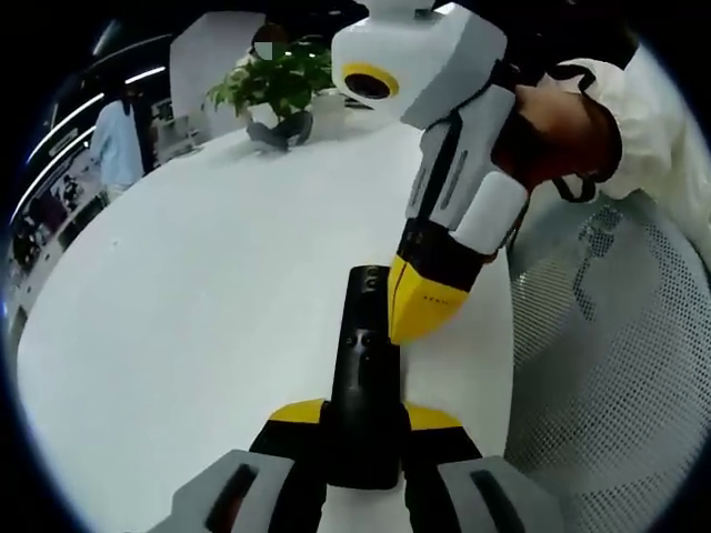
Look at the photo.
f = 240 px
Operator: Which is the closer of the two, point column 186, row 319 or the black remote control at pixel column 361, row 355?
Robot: the black remote control at pixel column 361, row 355
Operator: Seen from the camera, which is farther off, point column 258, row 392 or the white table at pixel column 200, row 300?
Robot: the white table at pixel column 200, row 300
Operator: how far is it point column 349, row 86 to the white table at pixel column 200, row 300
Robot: about 7.7 in
